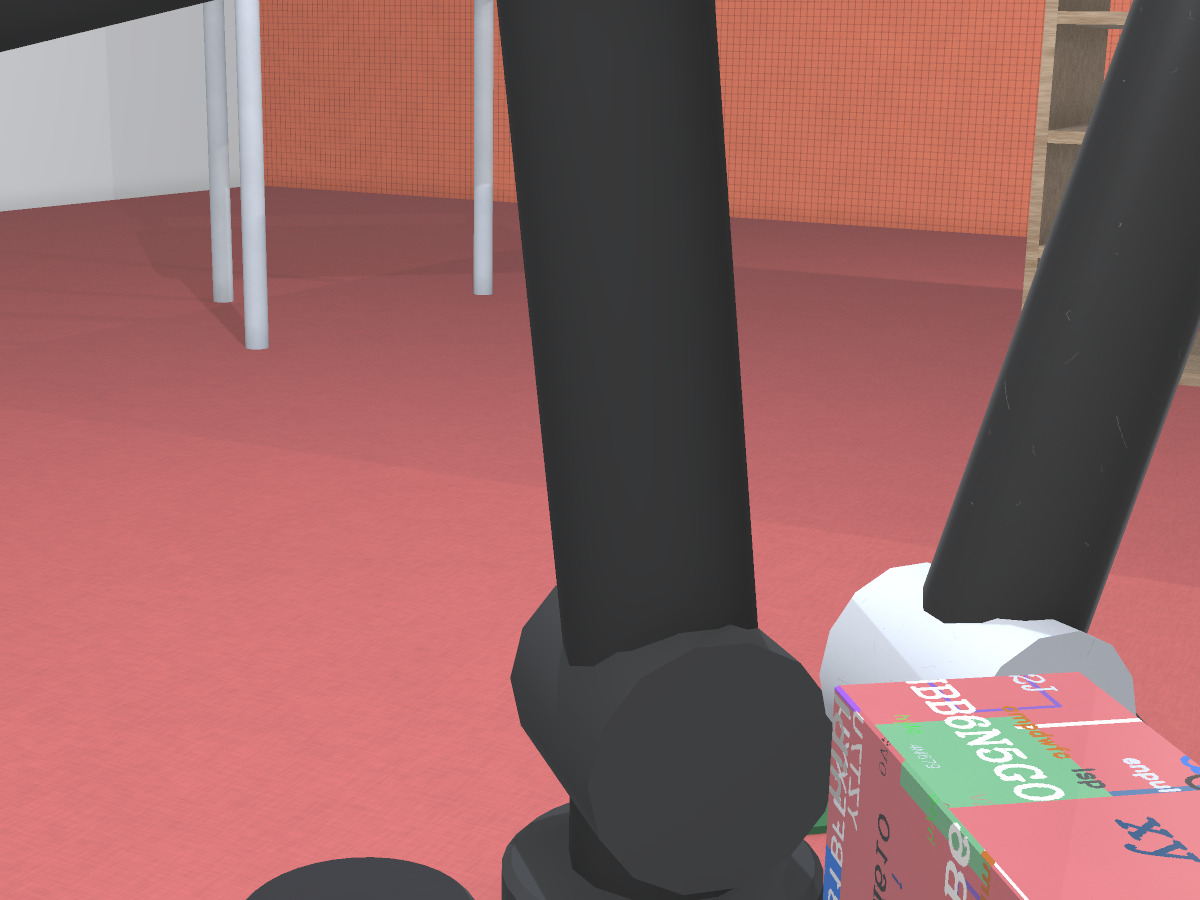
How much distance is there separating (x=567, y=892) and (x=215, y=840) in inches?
7.90

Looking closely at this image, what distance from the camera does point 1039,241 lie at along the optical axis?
194.1 centimetres

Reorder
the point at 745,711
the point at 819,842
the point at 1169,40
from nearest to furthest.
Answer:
the point at 1169,40 → the point at 745,711 → the point at 819,842

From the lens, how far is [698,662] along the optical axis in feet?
2.027

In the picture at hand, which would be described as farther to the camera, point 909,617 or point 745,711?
point 745,711

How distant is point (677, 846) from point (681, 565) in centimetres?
10.8

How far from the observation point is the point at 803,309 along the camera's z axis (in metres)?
2.396

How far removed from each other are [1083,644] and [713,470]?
187mm

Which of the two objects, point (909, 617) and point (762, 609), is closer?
point (909, 617)

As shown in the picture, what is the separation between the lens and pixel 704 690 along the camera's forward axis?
24.46 inches

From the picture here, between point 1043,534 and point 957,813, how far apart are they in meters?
0.174

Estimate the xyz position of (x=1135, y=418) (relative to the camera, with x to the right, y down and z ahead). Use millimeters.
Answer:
(151, -9, 471)

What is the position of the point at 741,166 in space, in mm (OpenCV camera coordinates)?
(310, -620, 3646)

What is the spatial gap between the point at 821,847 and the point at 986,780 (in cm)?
47.1

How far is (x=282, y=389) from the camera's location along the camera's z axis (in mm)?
1780

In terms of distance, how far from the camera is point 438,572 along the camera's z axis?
3.860ft

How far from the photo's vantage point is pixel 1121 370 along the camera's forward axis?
18.42 inches

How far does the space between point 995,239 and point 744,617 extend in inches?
111.64

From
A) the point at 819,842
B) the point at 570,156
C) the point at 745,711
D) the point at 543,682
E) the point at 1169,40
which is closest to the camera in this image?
the point at 1169,40

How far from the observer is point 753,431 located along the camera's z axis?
5.342ft

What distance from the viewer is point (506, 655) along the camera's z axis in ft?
3.346

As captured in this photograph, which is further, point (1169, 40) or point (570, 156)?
point (570, 156)

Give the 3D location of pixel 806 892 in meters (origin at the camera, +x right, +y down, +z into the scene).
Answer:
(0.083, 0.178, 0.670)
